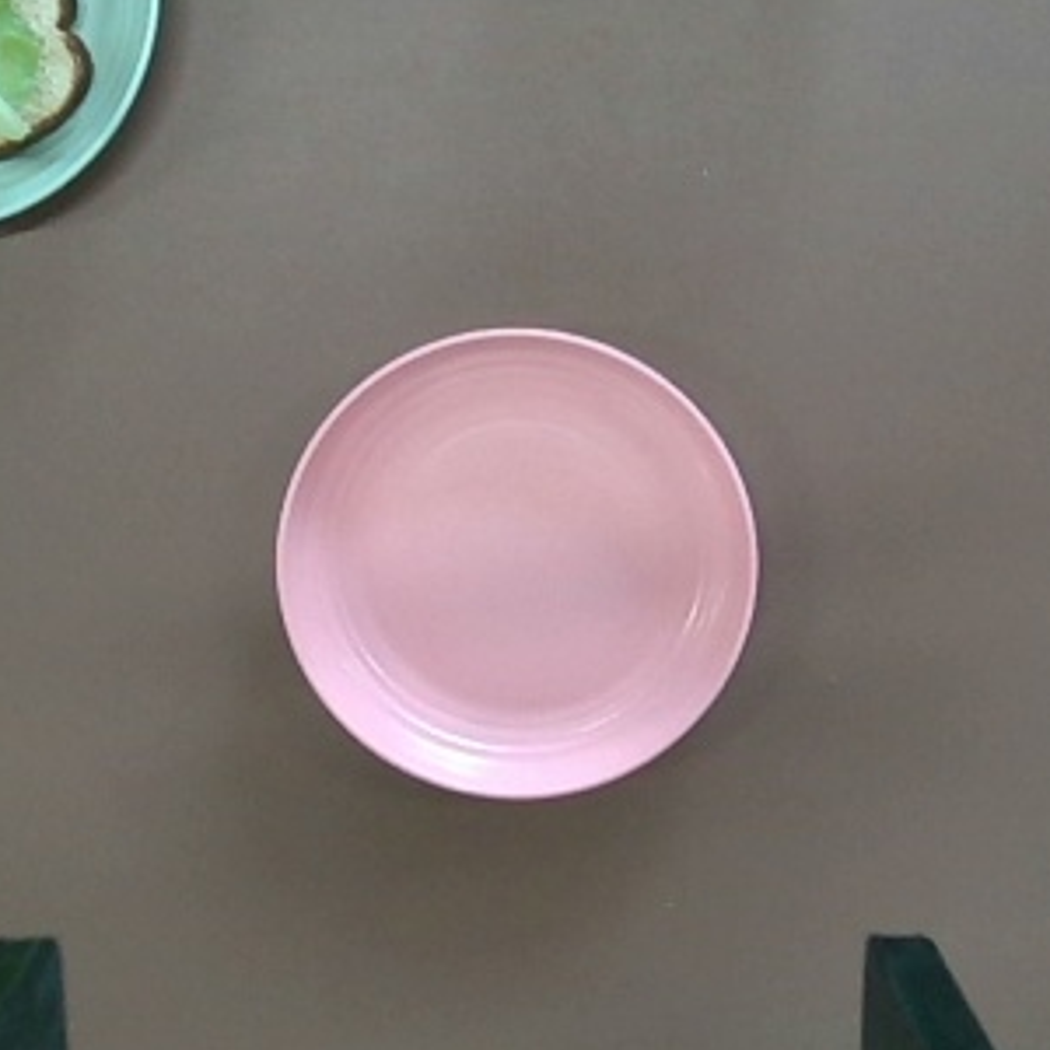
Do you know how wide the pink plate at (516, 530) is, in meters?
0.197

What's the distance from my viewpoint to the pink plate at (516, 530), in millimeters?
578

